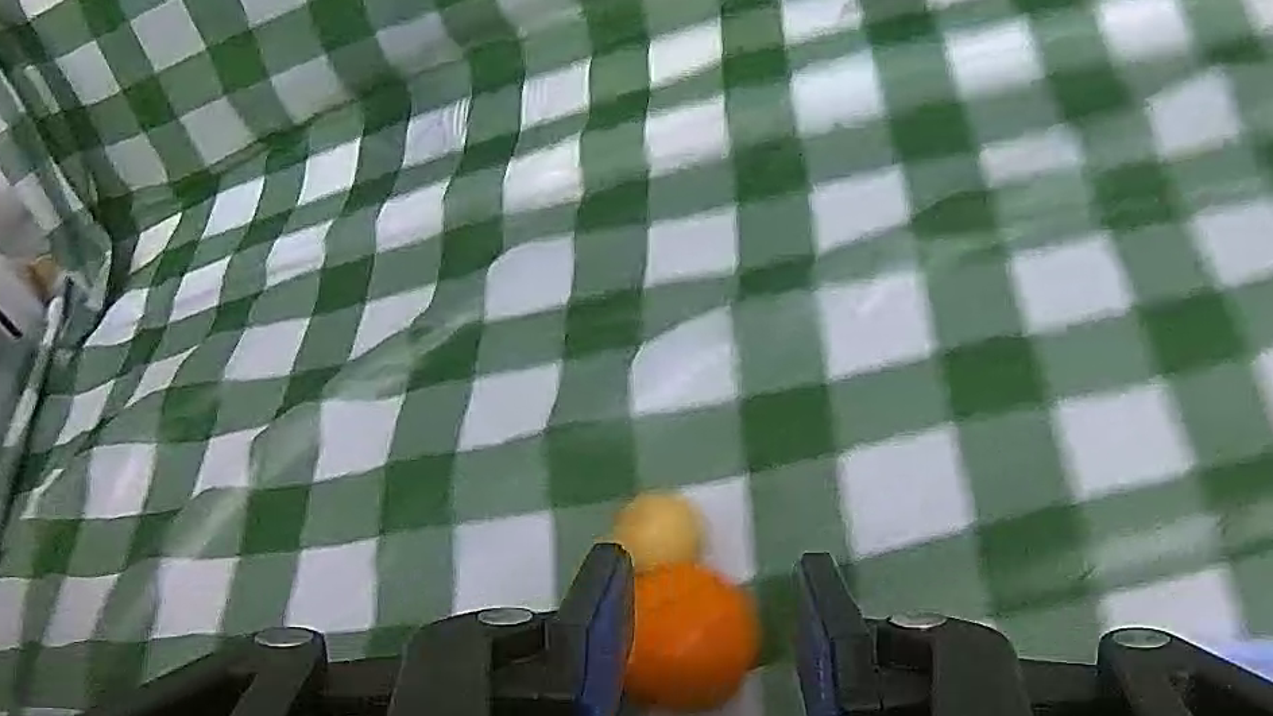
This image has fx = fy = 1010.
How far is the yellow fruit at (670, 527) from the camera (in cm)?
27.4
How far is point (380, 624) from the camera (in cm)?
29.5
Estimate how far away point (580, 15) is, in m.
0.44
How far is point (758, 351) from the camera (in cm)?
31.5
